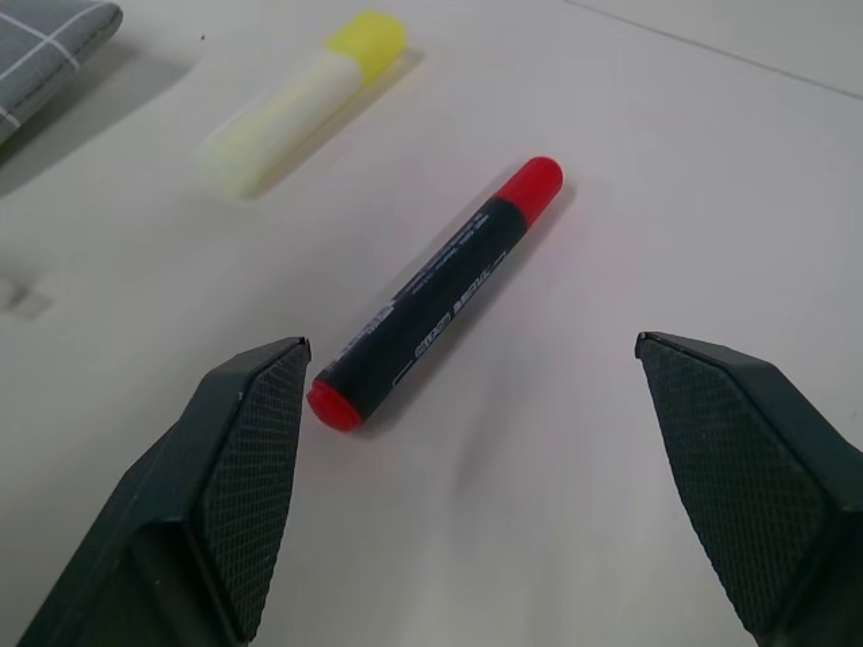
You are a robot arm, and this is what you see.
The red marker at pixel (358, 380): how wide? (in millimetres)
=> I'd say 18 millimeters.
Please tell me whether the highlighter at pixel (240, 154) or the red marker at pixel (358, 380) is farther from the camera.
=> The highlighter sits farther back.
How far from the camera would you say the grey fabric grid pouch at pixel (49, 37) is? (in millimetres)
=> Depth: 227 millimeters.
